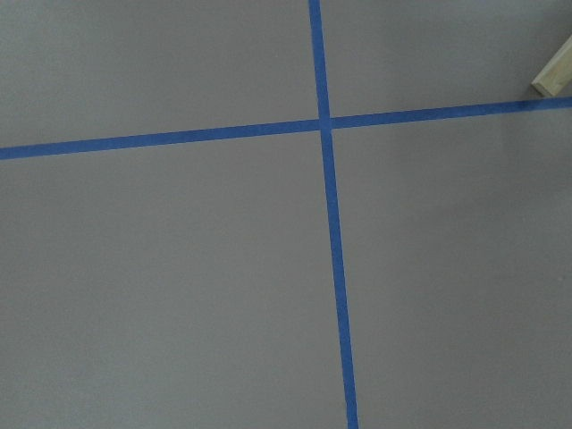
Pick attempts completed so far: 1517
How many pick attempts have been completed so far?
1517 pick attempts
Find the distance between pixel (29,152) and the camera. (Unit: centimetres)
35.9 cm
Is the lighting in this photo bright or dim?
Fairly dim
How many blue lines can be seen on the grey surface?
There are two blue lines.
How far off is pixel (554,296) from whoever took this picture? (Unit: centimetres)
38.3 cm
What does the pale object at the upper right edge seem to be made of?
It seems to be made of wood.
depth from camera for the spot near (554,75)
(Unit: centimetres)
35.6 cm
